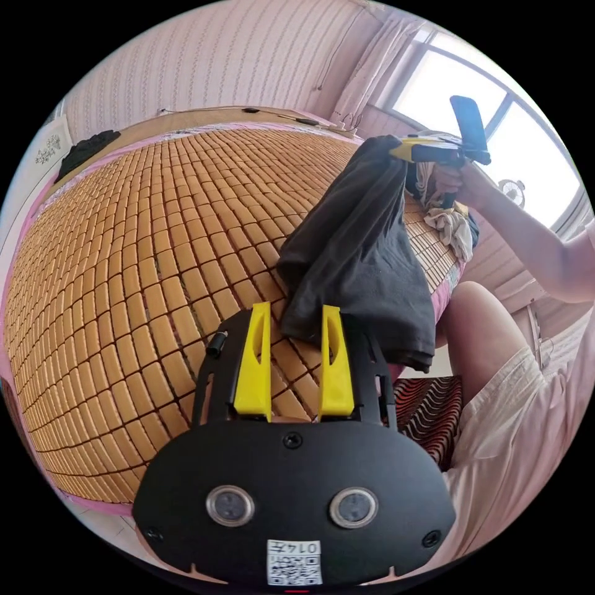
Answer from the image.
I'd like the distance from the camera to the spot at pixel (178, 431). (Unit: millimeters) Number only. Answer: 104
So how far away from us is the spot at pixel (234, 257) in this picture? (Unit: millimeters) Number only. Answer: 190
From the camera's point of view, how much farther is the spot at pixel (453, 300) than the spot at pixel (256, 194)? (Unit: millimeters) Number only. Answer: 93
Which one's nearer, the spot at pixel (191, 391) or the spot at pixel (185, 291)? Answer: spot at pixel (191, 391)
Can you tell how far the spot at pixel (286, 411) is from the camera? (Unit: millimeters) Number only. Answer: 140
